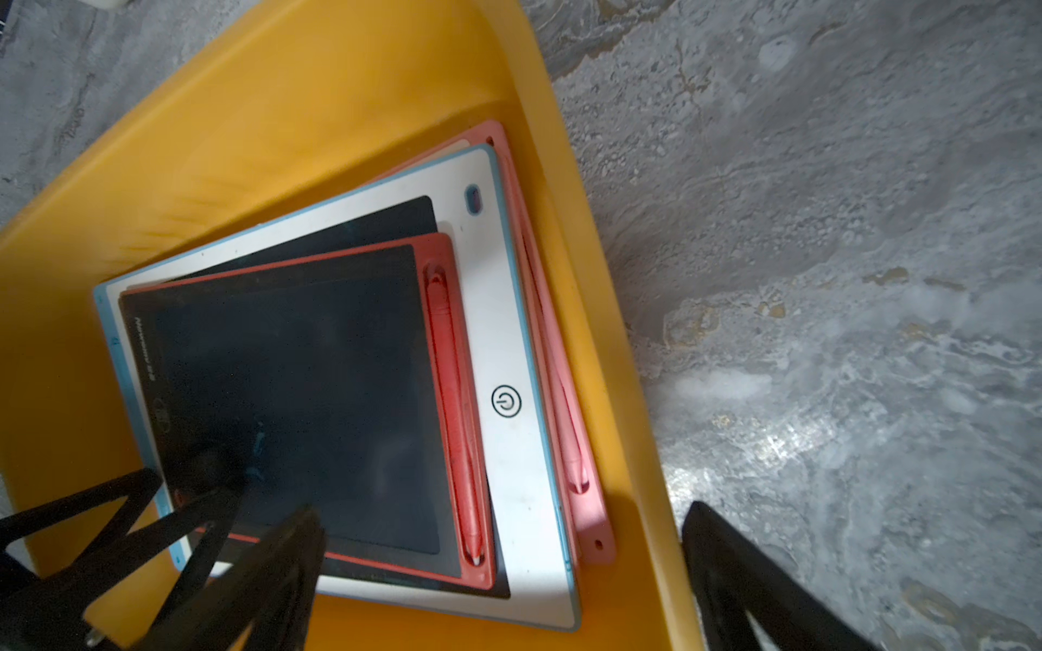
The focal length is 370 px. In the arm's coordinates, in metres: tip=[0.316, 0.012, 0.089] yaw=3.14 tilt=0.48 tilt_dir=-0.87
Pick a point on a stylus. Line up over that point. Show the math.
Stylus: at (461, 464)
Spot straight below the gripper: (544, 458)
Gap right in the picture ≈ -0.031 m
Gap up in the picture ≈ -0.005 m
Picture right, in the arm's axes = (cos(yaw), sin(yaw)) = (cos(3.14), sin(3.14)) = (-1.000, 0.002)
Picture up, in the arm's axes = (-sin(yaw), cos(yaw)) = (-0.002, -1.000)
Move = gap right × picture right + gap up × picture up = -0.031 × (-1.000, 0.002) + (-0.005) × (-0.002, -1.000) = (0.031, 0.005) m
Goal = tip + move = (0.316, 0.012) + (0.031, 0.005) = (0.347, 0.017) m
Distance to move = √(0.031² + 0.005²) = 0.031 m
Already lined up (within 0.02 m)? 0.031 ≥ 0.02, so no
